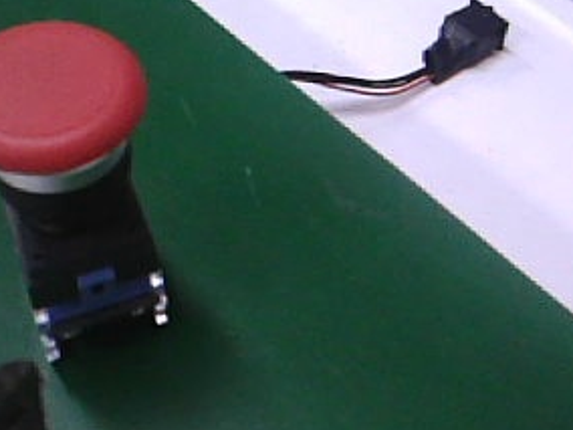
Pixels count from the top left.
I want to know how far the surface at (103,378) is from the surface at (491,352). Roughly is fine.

about 9 cm

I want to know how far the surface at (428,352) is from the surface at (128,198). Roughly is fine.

about 8 cm

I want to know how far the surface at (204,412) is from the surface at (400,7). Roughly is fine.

about 24 cm

